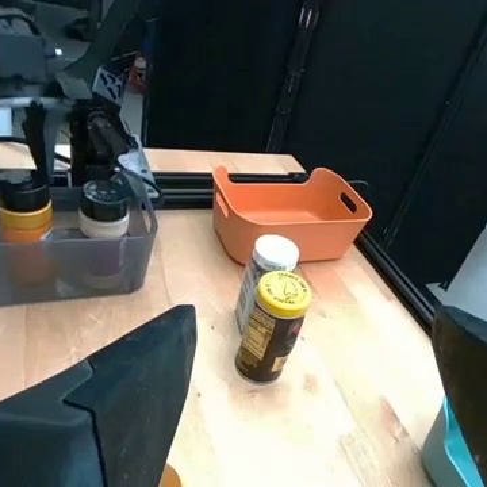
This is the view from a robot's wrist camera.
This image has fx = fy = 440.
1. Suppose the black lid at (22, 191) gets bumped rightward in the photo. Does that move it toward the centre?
yes
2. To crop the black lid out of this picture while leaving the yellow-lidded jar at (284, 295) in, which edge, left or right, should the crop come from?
left
